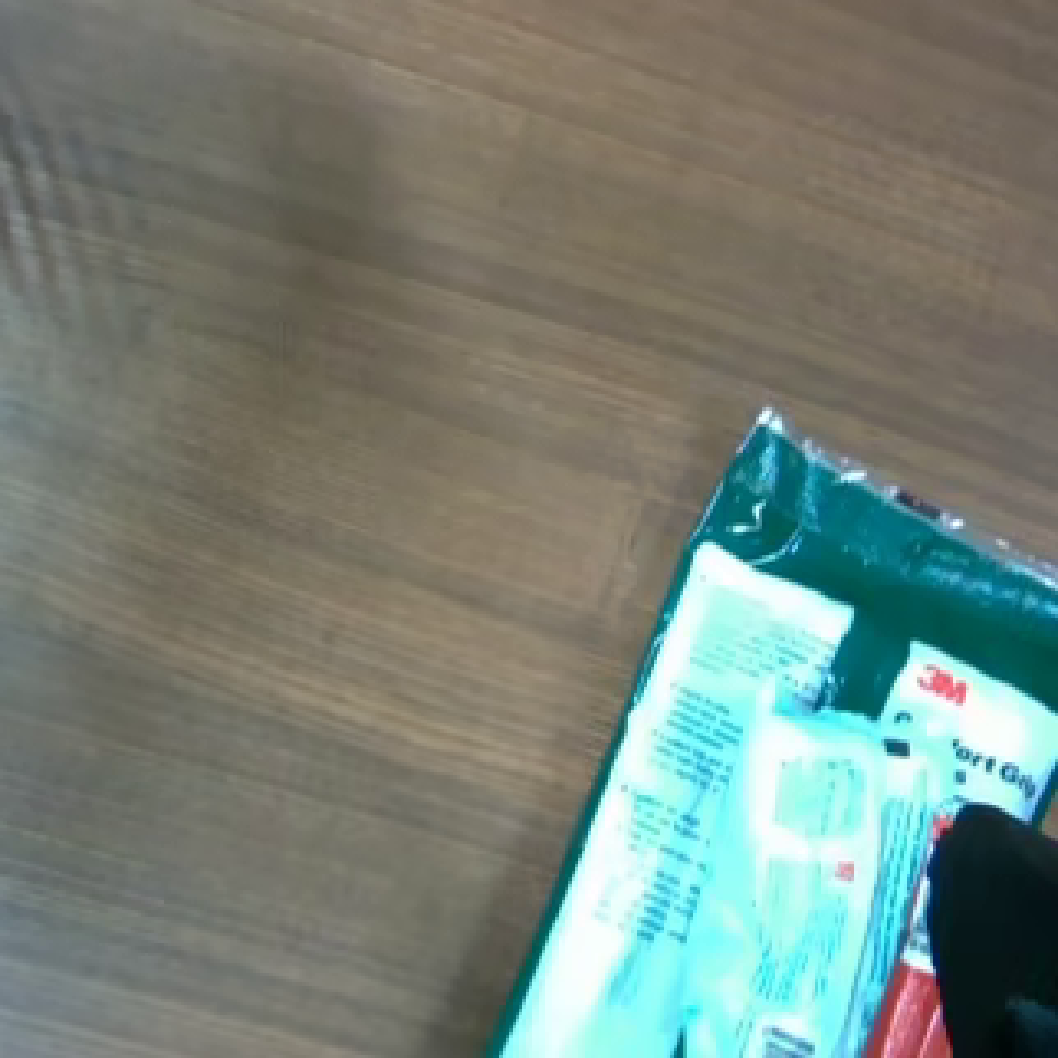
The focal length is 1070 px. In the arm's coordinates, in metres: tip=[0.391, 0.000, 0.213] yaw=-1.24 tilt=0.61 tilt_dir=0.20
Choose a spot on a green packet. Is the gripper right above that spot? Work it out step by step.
Green packet: pixel (852, 609)
Spot straight below the gripper: (303, 718)
Gap right in the image ≈ 0.166 m
Gap up in the image ≈ 0.033 m
Image right, in the arm's axes = (cos(yaw), sin(yaw)) = (cos(-1.24), sin(-1.24)) = (0.325, -0.946)
Image up, in the arm's axes = (-sin(yaw), cos(yaw)) = (0.946, 0.325)
Move = gap right × image right + gap up × image up = 0.166 × (0.325, -0.946) + 0.033 × (0.946, 0.325) = (0.085, -0.146) m
Goal = tip + move = (0.391, 0.000) + (0.085, -0.146) = (0.476, -0.146) m
Length of the move = √(0.085² + (-0.146)²) = 0.169 m
Lined up (within 0.02 m)? 0.169 ≥ 0.02, so no
